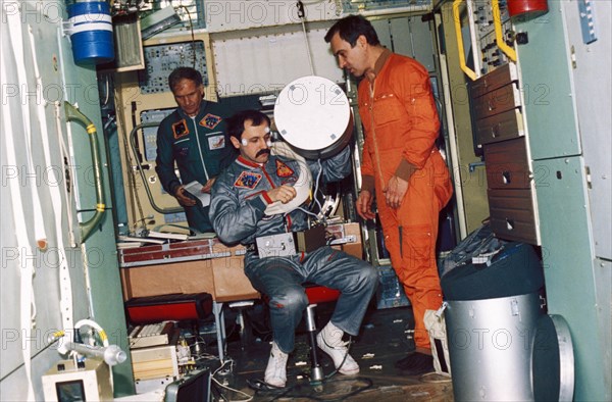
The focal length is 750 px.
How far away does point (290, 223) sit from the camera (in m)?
4.31

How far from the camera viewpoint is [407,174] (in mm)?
4082

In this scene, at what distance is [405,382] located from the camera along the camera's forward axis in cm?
391

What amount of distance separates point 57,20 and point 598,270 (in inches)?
93.4

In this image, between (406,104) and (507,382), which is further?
(406,104)

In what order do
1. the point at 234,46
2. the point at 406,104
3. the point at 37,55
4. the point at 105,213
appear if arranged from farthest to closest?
the point at 234,46 → the point at 406,104 → the point at 105,213 → the point at 37,55

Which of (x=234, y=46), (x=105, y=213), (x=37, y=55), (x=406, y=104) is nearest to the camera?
(x=37, y=55)

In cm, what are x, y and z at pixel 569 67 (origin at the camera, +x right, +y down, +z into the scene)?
(96, -48, 271)

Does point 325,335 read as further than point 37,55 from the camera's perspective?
Yes

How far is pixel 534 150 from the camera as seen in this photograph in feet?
10.2

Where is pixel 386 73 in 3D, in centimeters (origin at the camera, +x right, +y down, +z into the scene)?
(46, -72, 425)

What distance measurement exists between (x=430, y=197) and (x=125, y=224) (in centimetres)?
286

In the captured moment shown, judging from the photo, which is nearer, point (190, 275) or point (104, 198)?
point (104, 198)

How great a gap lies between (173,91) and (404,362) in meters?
2.56

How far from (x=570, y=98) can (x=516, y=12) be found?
0.39m

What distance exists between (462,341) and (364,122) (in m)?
1.64

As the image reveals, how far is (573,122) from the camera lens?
273 cm

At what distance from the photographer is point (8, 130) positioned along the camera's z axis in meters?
2.33

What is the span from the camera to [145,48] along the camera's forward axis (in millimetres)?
5953

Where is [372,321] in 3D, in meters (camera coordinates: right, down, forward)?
(0.49, 0.89, 5.50)

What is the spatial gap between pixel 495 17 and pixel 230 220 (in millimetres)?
1826

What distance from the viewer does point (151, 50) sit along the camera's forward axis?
5.98m

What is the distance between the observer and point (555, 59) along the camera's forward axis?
281cm
